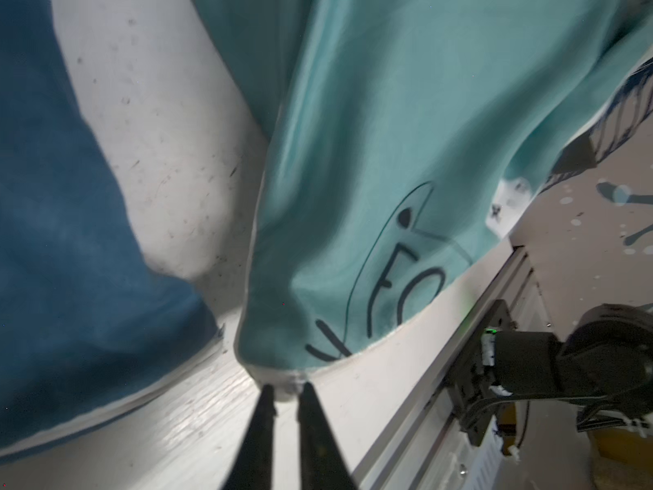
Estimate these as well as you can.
<question>Work out how far left or right the teal corner fabric located at (x=425, y=109) is from the claw. (Unit: mm) Roughly is fine. Leave out the unit. Count right as positive.</question>
<answer>61</answer>
<question>How far forward until the jaws are level with the teal corner fabric located at (x=425, y=109)? (Unit: mm) Roughly is fine. Leave out the unit.</question>
<answer>70</answer>
